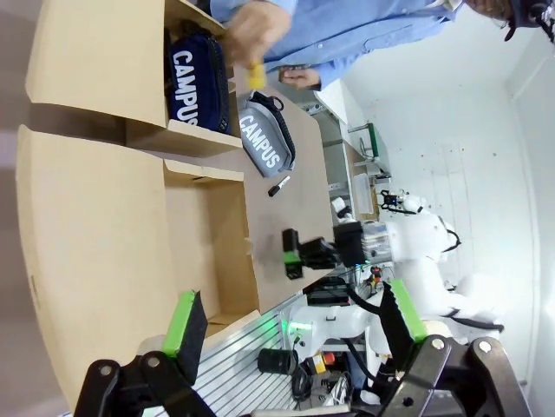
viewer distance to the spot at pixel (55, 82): 0.221 m
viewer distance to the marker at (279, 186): 0.820 m
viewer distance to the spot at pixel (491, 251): 3.304 m
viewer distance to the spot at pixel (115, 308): 0.241 m
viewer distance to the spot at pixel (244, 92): 0.726 m
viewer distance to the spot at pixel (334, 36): 0.724 m
